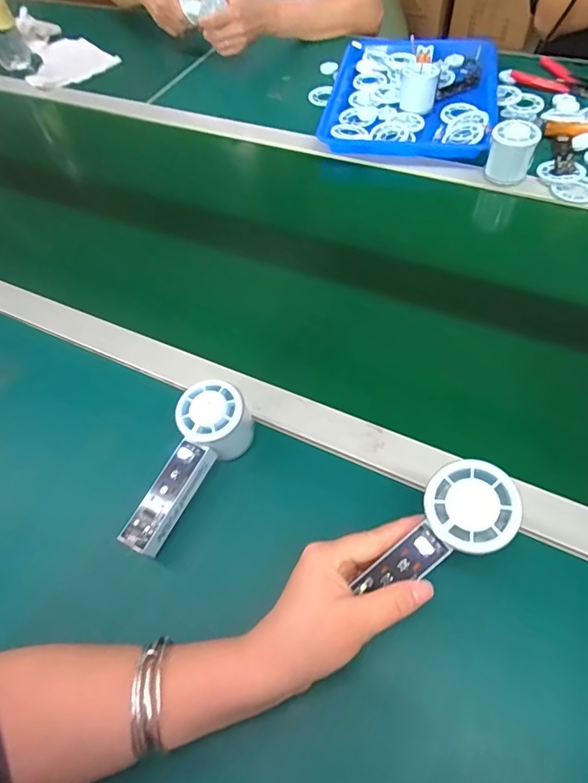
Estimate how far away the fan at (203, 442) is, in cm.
41.7
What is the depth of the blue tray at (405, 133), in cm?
76.2
